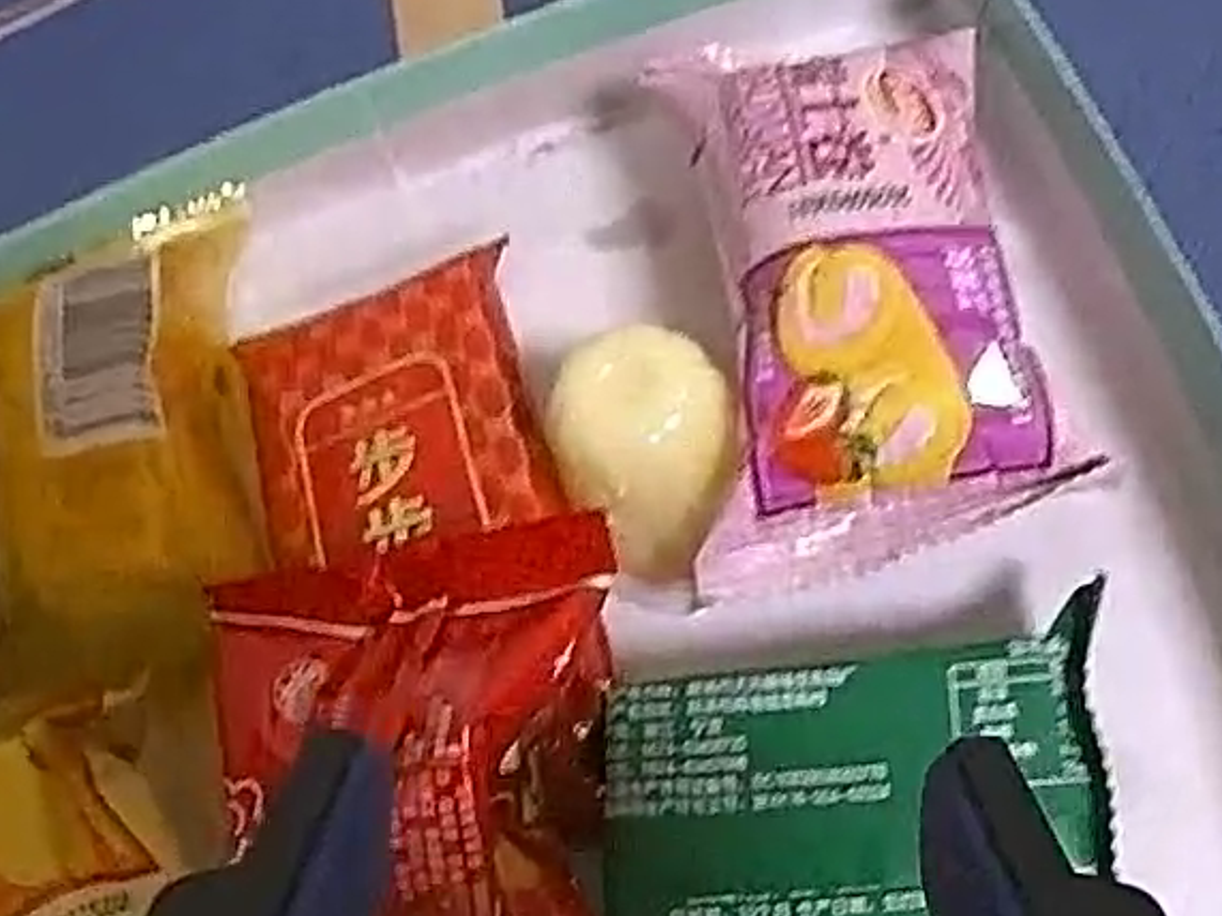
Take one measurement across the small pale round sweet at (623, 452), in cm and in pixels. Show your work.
Actual span ≈ 2.9 cm
Endpoints: (545, 429), (729, 484)
Span in the image = sqrt((729 - 545)^2 + (484 - 429)^2) = 192 px
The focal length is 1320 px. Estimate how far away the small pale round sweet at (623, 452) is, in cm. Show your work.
Depth = focal length * actual span / span in the image = 1320 * 2.9 / 192 = 19.9 cm
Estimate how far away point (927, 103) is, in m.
0.21
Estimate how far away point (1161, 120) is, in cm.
24.0
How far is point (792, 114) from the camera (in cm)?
21.4
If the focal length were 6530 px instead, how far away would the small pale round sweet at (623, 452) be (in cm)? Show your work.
Depth = focal length * actual span / span in the image = 6530 * 2.9 / 192 = 98.6 cm
